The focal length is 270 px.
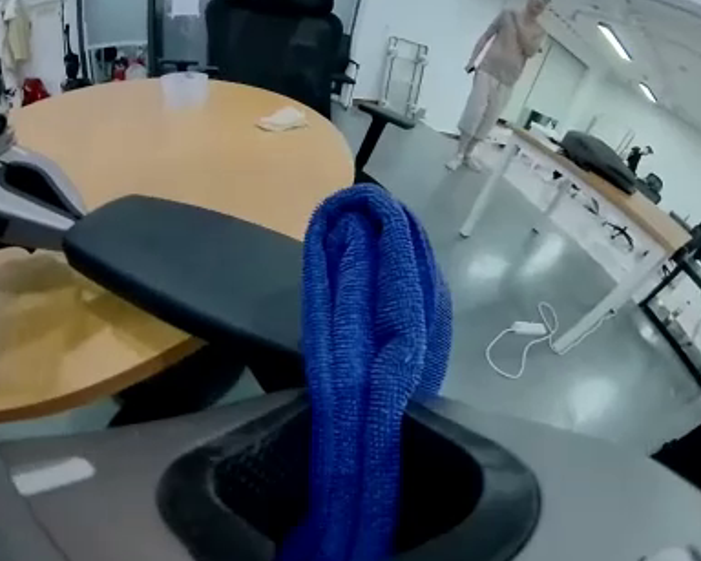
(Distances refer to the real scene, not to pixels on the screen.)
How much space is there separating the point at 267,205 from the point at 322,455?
304 mm

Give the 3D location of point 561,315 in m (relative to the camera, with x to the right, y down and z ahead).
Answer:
(1.305, 0.243, 1.472)

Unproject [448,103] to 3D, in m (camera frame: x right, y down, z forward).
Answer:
(1.601, -2.861, 3.802)

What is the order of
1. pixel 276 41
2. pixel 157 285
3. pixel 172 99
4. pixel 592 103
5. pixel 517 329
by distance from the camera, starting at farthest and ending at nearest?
pixel 592 103 → pixel 517 329 → pixel 276 41 → pixel 172 99 → pixel 157 285

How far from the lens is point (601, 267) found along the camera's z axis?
208.2 cm

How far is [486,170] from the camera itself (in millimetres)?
3044

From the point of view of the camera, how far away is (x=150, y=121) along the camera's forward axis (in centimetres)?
43.7

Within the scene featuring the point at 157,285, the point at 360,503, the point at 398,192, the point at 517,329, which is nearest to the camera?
the point at 360,503

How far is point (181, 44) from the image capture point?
7.716ft

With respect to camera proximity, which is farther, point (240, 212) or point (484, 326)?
point (484, 326)

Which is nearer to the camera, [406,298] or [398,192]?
[406,298]

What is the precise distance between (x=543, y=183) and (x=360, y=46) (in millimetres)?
3269

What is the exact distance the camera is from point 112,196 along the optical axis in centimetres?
27.8

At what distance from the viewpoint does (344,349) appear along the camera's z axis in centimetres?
9.3

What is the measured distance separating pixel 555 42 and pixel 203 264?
22.336 ft

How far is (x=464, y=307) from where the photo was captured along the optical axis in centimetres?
134.8

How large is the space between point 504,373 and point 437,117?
425.7cm

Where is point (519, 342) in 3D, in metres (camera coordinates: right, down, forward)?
(0.840, 0.325, 1.250)

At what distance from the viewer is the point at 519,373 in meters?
1.134

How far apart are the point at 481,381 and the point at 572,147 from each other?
3.907ft

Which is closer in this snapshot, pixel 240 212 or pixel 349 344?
pixel 349 344

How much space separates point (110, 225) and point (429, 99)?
15.428 feet

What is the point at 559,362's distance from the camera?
122.0cm
